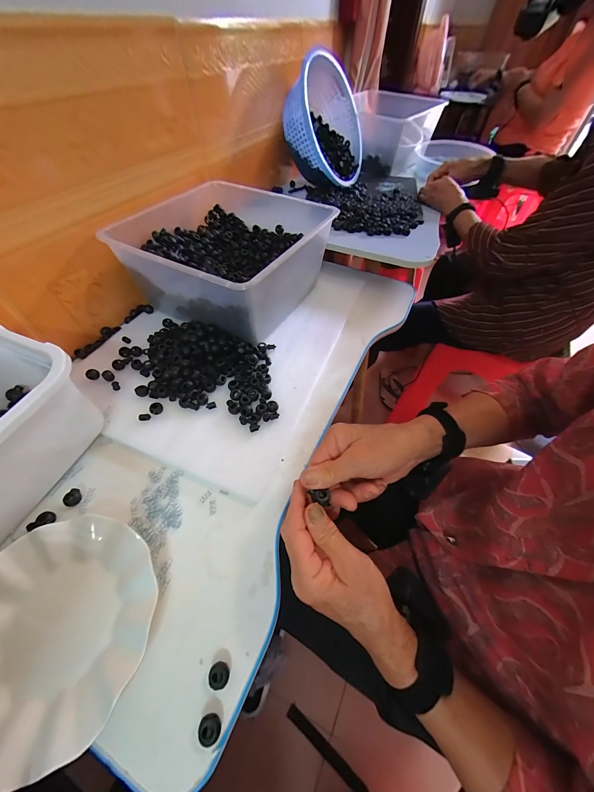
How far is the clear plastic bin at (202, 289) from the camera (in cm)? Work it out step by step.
Endpoints: (98, 232), (306, 297)
Real size ≈ 41.2 cm
Size in the image = √((306 - 98)² + (297 - 232)²) = 218 px
Focal length ≈ 280 px
Depth = focal length × real size / size in the image = 280 × 41.2 / 218 = 52.9 cm
